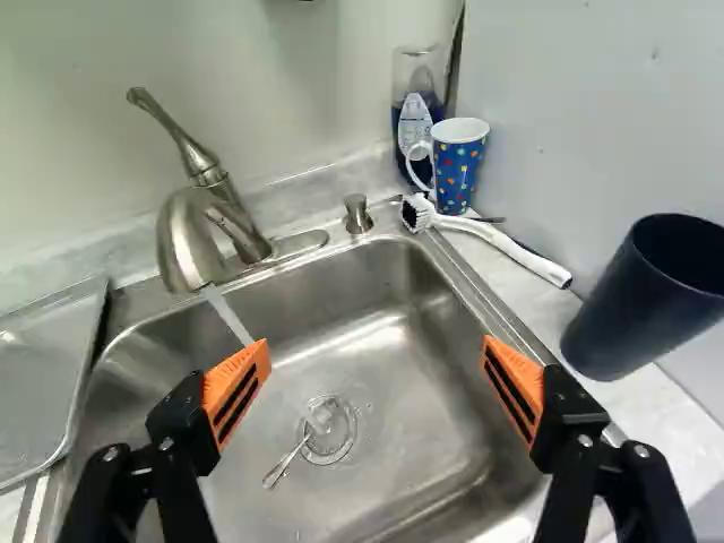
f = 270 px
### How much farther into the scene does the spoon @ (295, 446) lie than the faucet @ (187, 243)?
About 25.8 cm further away.

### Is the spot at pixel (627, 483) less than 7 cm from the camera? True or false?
False.

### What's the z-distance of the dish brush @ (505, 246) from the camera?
I'd say 42.0 cm.

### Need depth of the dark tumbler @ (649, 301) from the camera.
I'd say 19.7 cm.

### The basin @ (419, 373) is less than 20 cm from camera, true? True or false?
False.

